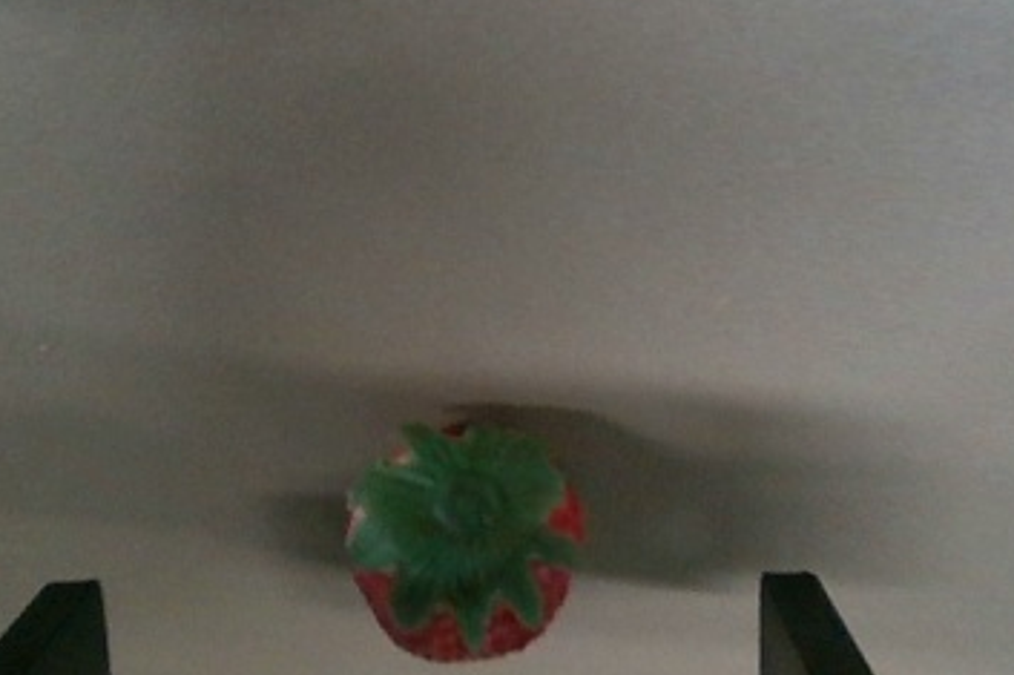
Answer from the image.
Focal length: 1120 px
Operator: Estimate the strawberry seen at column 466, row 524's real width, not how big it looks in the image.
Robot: Best guess: 1.1 in.
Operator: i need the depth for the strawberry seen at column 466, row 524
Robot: The camera is 5.5 in from the strawberry seen at column 466, row 524.
